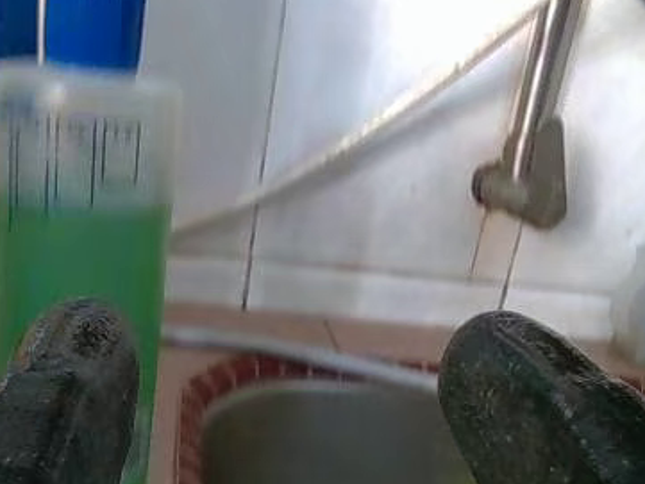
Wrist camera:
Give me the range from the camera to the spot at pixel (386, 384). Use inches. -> ~17.8 inches
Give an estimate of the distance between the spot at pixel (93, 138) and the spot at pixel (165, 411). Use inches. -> ~7.7 inches
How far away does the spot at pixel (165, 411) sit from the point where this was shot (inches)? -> ~14.2 inches
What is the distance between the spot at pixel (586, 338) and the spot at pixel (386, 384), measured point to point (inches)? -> ~7.7 inches
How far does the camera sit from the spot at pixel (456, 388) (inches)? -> ~4.1 inches
